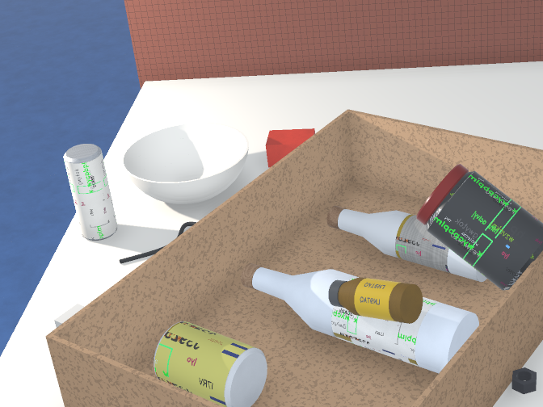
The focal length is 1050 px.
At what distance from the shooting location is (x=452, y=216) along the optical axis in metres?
1.167

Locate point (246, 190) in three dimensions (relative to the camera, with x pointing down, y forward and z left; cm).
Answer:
(-1.6, 135.8, 3.2)

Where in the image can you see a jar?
(484, 226)

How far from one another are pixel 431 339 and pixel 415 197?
41.0 centimetres

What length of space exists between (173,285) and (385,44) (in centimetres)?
80.5

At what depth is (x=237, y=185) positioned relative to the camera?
1.615 m

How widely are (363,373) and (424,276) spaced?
0.202m

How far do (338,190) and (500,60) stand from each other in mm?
526

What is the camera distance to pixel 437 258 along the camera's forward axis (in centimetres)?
132.4

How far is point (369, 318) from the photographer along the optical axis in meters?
1.187

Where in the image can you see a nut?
(528,381)

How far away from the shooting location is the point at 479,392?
109.1cm

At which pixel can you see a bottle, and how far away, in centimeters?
[378,299], 113.4 centimeters

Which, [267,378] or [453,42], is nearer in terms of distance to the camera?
[267,378]

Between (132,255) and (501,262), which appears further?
(132,255)

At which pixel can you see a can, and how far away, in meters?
[211, 366], 1.137 meters

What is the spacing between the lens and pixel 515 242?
115.0cm

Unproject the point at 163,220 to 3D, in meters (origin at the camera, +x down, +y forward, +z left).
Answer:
(0.025, 1.547, 0.158)

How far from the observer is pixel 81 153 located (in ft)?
4.802

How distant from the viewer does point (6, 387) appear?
1253 millimetres
